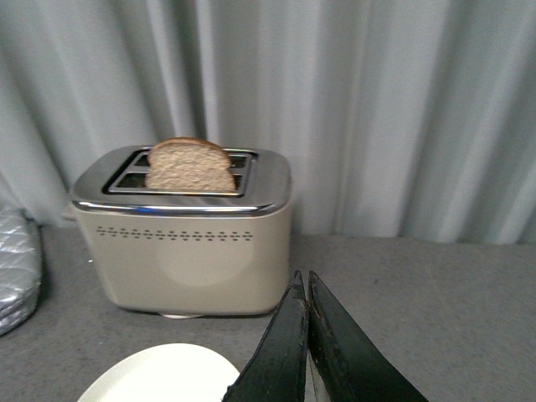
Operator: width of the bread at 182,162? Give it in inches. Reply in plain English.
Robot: The bread at 182,162 has a width of 2.3 in.
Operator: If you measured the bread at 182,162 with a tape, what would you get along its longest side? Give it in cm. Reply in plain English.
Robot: Measured along its longest side, the bread at 182,162 is about 9.1 cm.
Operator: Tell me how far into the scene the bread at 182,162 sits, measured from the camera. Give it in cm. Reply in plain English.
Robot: The range from the camera to the bread at 182,162 is 37.6 cm.
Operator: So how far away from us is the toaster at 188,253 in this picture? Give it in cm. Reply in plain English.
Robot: From the viewpoint of this photo, the toaster at 188,253 is 37.2 cm away.
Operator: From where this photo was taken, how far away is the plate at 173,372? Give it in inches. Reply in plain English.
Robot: Looking through the camera, the plate at 173,372 is about 14.8 in away.
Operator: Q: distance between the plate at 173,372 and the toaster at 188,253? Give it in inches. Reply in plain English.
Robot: As the crow flies, the plate at 173,372 to the toaster at 188,253 is 5.4 in.
